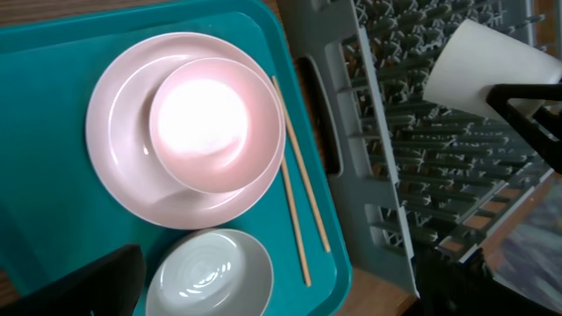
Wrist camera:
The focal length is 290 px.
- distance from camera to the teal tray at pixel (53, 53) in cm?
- 23.0 centimeters
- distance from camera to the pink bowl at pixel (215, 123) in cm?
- 29.0 centimeters
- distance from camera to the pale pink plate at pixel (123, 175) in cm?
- 24.9 centimeters
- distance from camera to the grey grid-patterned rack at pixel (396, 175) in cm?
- 30.0 centimeters
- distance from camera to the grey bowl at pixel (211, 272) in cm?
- 30.5 centimeters
